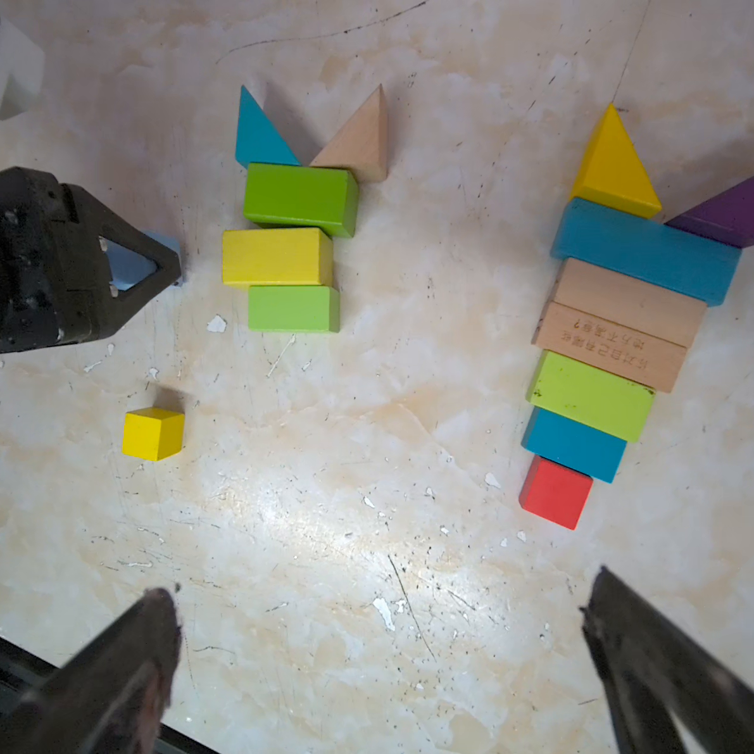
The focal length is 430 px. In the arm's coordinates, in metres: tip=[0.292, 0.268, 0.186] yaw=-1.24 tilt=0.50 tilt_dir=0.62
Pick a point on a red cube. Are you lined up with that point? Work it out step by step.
Red cube: pixel (556, 492)
Where the gripper would land: (427, 459)
Gap right in the picture ≈ 0.073 m
Gap up in the picture ≈ -0.012 m
Picture right, in the arm's axes = (cos(yaw), sin(yaw)) = (cos(-1.24), sin(-1.24)) = (0.325, -0.946)
Picture up, in the arm's axes = (-sin(yaw), cos(yaw)) = (0.946, 0.325)
Move = gap right * picture right + gap up * picture up = 0.073 * (0.325, -0.946) + (-0.012) * (0.946, 0.325) = (0.012, -0.073) m
Target = tip + move = (0.292, 0.268) + (0.012, -0.073) = (0.304, 0.195) m
Length of the move = sqrt(0.012^2 + (-0.073)^2) = 0.074 m
Lined up (within 0.02 m)? 0.074 >= 0.02, so no
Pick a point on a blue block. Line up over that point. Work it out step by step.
Blue block: pixel (673, 259)
Where the gripper would land: (427, 459)
Gap right in the picture ≈ 0.132 m
Gap up in the picture ≈ 0.107 m
Picture right, in the arm's axes = (cos(yaw), sin(yaw)) = (cos(-1.24), sin(-1.24)) = (0.325, -0.946)
Picture up, in the arm's axes = (-sin(yaw), cos(yaw)) = (0.946, 0.325)
Move = gap right * picture right + gap up * picture up = 0.132 * (0.325, -0.946) + 0.107 * (0.946, 0.325) = (0.144, -0.090) m
Target = tip + move = (0.292, 0.268) + (0.144, -0.090) = (0.436, 0.178) m
Length of the move = sqrt(0.144^2 + (-0.090)^2) = 0.170 m
Already lined up (within 0.02 m)? 0.170 >= 0.02, so no
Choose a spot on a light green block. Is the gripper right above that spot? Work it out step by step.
Light green block: pixel (577, 391)
Where the gripper would land: (427, 459)
Gap right in the picture ≈ 0.084 m
Gap up in the picture ≈ 0.041 m
Picture right, in the arm's axes = (cos(yaw), sin(yaw)) = (cos(-1.24), sin(-1.24)) = (0.325, -0.946)
Picture up, in the arm's axes = (-sin(yaw), cos(yaw)) = (0.946, 0.325)
Move = gap right * picture right + gap up * picture up = 0.084 * (0.325, -0.946) + 0.041 * (0.946, 0.325) = (0.066, -0.066) m
Target = tip + move = (0.292, 0.268) + (0.066, -0.066) = (0.358, 0.202) m
Length of the move = sqrt(0.066^2 + (-0.066)^2) = 0.093 m
Lined up (within 0.02 m)? 0.093 >= 0.02, so no
